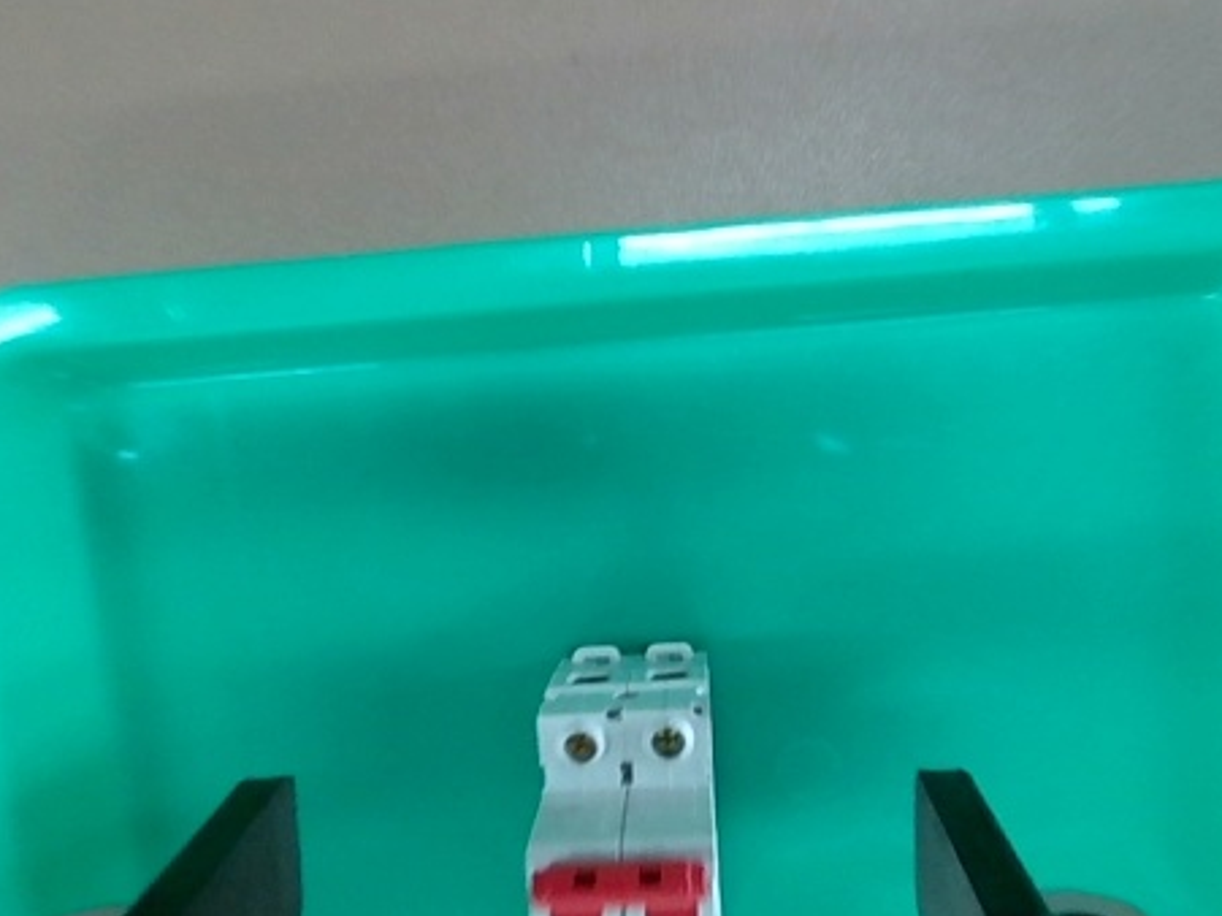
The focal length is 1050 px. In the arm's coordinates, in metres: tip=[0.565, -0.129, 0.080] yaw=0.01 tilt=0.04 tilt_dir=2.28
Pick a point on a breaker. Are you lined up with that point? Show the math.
Breaker: at (624, 838)
Where the gripper would land: (636, 626)
Gap right in the image ≈ 0.000 m
Gap up in the image ≈ -0.025 m
Image right, in the arm's axes = (cos(yaw), sin(yaw)) = (cos(0.01), sin(0.01)) = (1.000, 0.010)
Image up, in the arm's axes = (-sin(yaw), cos(yaw)) = (-0.010, 1.000)
Move = gap right · image right + gap up · image up = 0.000 · (1.000, 0.010) + (-0.025) · (-0.010, 1.000) = (0.000, -0.025) m
Target = tip + move = (0.565, -0.129) + (0.000, -0.025) = (0.565, -0.154) m
Length of the move = √(0.000² + (-0.025)²) = 0.025 m
Lined up (within 0.02 m)? 0.025 ≥ 0.02, so no
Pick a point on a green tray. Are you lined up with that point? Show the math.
Green tray: at (1039, 494)
Where the gripper would land: (636, 626)
Gap right in the image ≈ 0.095 m
Gap up in the image ≈ 0.031 m
Image right, in the arm's axes = (cos(yaw), sin(yaw)) = (cos(0.01), sin(0.01)) = (1.000, 0.010)
Image up, in the arm's axes = (-sin(yaw), cos(yaw)) = (-0.010, 1.000)
Move = gap right · image right + gap up · image up = 0.095 · (1.000, 0.010) + 0.031 · (-0.010, 1.000) = (0.095, 0.032) m
Target = tip + move = (0.565, -0.129) + (0.095, 0.032) = (0.660, -0.097) m
Length of the move = √(0.095² + 0.032²) = 0.100 m
Lined up (within 0.02 m)? 0.100 ≥ 0.02, so no
